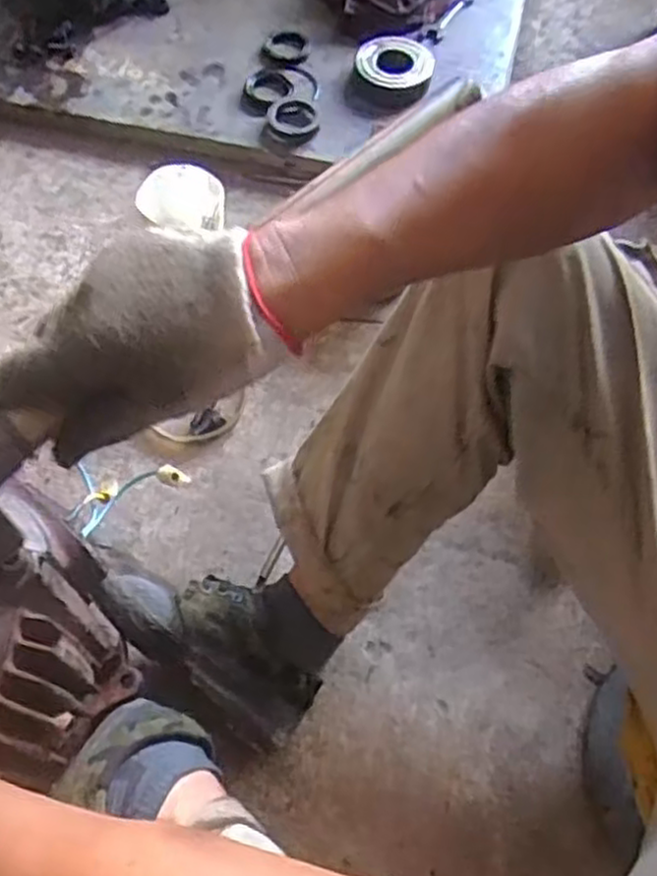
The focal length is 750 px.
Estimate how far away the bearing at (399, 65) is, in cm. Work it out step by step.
Edge pixels: (351, 69), (434, 69)
Physical size ≈ 11.2 cm
Size in pixels = 434 − 351 = 83 px
Depth = focal length × physical size ÷ size in pixels = 750 × 11.2 ÷ 83 = 101.2 cm
